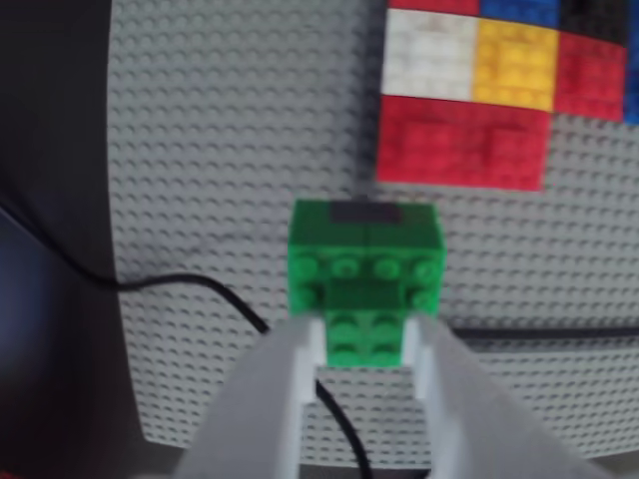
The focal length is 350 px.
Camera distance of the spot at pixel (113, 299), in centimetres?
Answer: The spot at pixel (113, 299) sits about 20.5cm away.
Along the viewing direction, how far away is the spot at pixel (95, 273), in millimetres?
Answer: Maybe 202mm.
